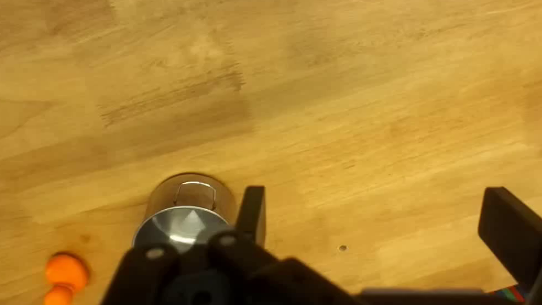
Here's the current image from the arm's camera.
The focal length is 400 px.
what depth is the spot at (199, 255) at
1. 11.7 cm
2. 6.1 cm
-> 1.
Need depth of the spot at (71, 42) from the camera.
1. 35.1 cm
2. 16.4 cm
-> 1.
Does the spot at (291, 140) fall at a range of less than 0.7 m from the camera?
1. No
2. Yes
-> 2.
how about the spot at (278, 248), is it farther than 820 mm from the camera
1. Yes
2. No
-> 2.
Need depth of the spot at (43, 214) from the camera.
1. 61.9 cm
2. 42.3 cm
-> 2.
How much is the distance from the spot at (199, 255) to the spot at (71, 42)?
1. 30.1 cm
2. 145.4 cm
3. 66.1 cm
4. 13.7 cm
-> 1.
